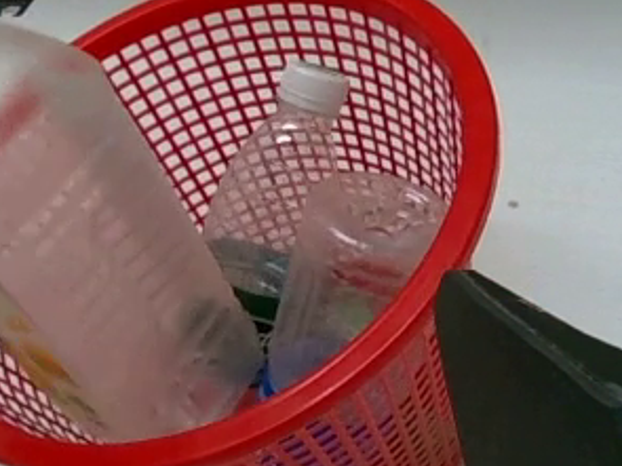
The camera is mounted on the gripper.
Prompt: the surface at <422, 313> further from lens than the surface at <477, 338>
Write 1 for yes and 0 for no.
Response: 1

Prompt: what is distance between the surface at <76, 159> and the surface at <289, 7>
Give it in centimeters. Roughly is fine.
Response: 19

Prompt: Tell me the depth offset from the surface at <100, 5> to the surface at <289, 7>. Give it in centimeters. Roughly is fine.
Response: -44

